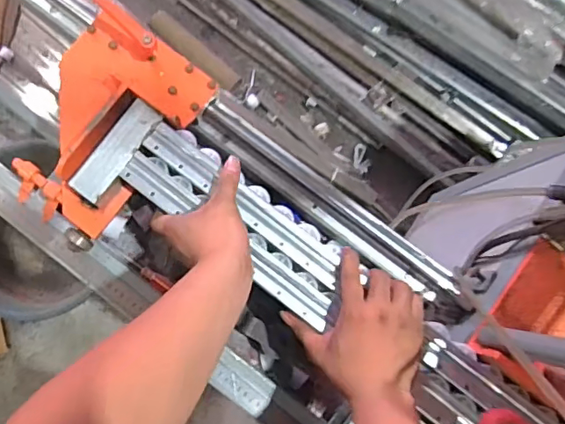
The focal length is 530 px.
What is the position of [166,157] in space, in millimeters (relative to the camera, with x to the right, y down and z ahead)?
(-133, -63, 592)

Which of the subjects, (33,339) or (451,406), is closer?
(451,406)

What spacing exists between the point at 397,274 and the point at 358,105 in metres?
0.733

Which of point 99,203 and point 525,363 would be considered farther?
point 99,203

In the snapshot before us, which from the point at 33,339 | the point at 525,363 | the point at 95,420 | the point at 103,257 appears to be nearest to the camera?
the point at 95,420

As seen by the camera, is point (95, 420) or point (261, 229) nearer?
point (95, 420)

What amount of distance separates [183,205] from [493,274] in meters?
0.398

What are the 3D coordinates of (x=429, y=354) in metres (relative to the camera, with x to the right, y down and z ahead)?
(0.158, 0.155, 0.592)

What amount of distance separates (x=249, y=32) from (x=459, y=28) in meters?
0.512

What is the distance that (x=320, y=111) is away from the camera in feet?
4.501

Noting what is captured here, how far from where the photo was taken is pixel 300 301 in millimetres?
584

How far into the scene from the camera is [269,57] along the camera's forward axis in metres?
1.384

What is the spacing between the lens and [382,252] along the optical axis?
694 mm

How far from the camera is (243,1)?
1.378 meters

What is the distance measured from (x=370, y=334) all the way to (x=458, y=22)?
1.000 meters

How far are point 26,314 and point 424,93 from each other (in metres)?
1.112

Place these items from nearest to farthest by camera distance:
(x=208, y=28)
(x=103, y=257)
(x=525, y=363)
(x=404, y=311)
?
(x=525, y=363)
(x=404, y=311)
(x=103, y=257)
(x=208, y=28)

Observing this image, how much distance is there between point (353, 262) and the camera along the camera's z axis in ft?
1.910

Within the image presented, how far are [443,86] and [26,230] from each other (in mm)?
1037

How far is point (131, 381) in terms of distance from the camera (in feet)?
1.160

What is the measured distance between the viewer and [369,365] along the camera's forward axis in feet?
1.750

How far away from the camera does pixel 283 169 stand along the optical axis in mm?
697

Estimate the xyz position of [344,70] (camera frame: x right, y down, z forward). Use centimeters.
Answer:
(15.3, -35.9, 135.9)
